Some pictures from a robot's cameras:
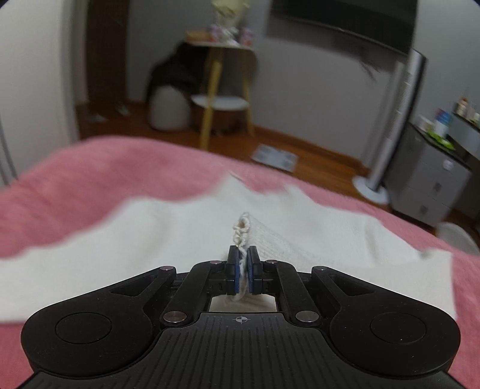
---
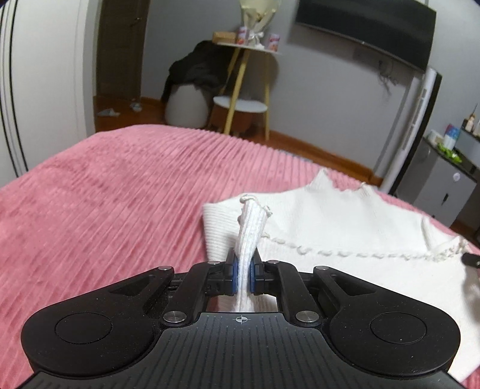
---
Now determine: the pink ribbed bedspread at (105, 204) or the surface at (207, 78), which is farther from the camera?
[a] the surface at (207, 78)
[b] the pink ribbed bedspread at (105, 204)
[a]
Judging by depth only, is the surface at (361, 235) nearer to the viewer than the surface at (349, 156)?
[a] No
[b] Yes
[b]
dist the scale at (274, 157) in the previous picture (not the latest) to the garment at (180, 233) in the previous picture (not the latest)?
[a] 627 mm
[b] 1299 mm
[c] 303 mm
[b]
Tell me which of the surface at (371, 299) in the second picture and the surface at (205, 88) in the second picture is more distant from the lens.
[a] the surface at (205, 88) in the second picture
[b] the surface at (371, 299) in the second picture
[a]
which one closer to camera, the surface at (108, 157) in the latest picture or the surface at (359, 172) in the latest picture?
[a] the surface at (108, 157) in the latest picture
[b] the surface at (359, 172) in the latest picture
[a]
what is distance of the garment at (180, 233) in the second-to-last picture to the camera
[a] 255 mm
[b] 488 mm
[a]
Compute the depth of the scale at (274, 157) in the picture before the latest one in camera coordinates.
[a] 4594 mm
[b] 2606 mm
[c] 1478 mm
[c]
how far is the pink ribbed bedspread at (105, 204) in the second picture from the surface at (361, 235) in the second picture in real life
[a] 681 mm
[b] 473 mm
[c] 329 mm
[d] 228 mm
[c]
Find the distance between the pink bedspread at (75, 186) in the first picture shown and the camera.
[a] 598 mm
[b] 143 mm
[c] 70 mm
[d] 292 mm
[d]
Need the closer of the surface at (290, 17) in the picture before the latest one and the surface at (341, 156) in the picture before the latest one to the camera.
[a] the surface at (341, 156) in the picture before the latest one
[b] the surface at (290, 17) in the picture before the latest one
[b]
